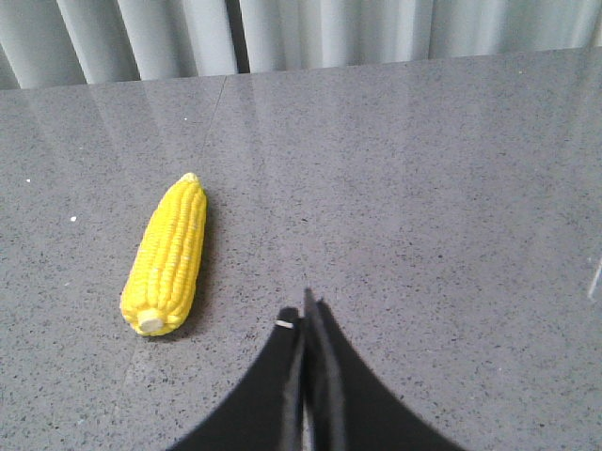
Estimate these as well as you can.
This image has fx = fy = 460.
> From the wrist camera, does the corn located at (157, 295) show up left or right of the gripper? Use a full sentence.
The lateral correction needed for the corn is to the left.
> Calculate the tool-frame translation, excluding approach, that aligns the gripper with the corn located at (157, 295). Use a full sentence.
It's 102 mm left and 94 mm down in the gripper's frame.
